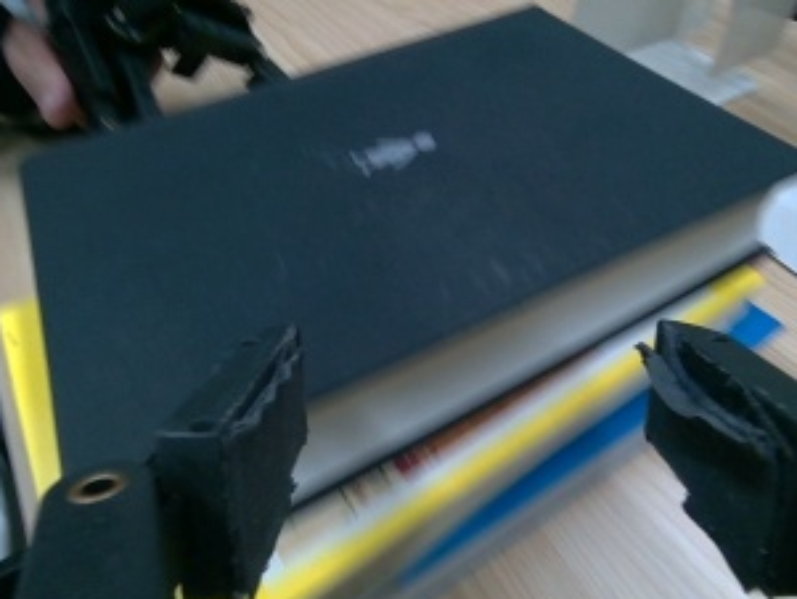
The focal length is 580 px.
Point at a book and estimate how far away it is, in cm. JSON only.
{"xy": [454, 202], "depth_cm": 17.2}
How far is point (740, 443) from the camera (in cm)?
7.2
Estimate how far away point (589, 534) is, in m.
0.21
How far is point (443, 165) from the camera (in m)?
0.18
